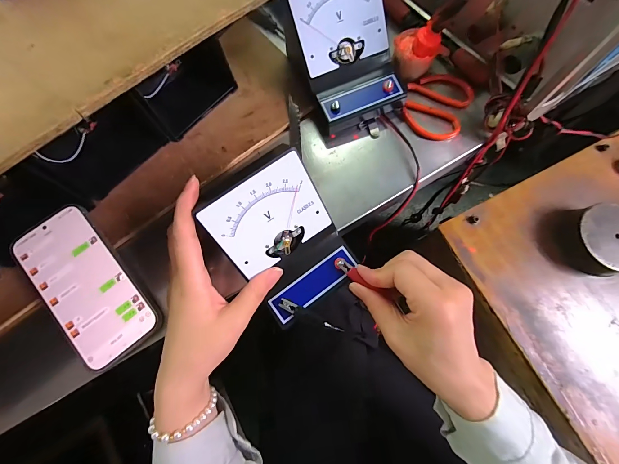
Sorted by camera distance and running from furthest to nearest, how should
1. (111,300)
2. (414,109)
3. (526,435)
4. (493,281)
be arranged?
(493,281) > (414,109) > (111,300) > (526,435)

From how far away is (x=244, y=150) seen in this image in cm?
32.9

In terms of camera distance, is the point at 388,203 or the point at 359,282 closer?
the point at 359,282

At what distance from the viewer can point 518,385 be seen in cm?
41.5

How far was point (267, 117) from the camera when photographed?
0.343m

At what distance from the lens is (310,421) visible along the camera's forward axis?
426 mm

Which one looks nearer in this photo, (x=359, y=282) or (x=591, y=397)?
(x=359, y=282)

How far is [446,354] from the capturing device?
0.718 ft

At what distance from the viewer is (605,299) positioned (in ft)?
1.297

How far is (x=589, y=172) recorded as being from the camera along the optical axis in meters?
0.450

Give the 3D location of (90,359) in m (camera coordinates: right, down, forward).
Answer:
(-0.199, 0.115, 0.268)

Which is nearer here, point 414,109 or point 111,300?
point 111,300

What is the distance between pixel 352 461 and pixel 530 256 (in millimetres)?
380

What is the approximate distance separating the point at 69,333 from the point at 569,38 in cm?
52.8

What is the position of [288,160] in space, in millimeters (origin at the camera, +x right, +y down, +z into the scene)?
(-17, -57, 235)

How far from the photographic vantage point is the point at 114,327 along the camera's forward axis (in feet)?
0.889

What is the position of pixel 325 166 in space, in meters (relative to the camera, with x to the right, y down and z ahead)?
(0.018, -0.073, 0.328)

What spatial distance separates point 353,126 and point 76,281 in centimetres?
32.9

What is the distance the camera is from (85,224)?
0.292m

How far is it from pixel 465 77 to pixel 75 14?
39.1 centimetres

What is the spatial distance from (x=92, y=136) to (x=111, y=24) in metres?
0.209

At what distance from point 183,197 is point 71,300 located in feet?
0.551

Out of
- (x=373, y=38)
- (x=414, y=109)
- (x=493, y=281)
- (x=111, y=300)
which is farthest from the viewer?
(x=493, y=281)
